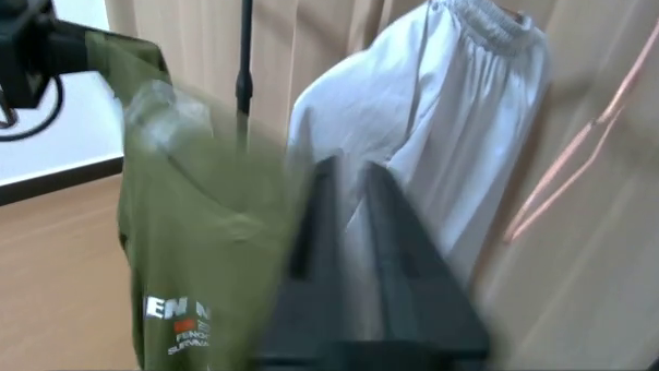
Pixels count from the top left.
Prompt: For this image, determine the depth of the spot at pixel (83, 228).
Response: Roughly 141.1 centimetres

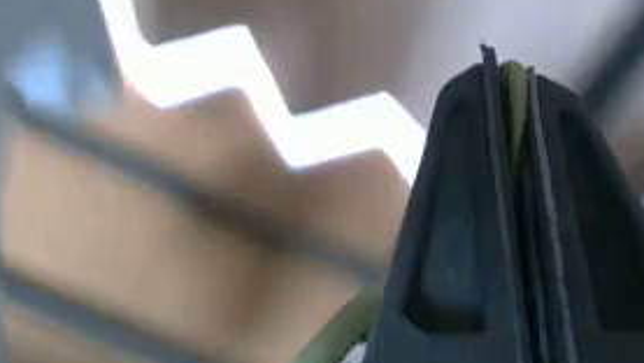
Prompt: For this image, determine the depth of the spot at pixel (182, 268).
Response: Roughly 77.1 centimetres

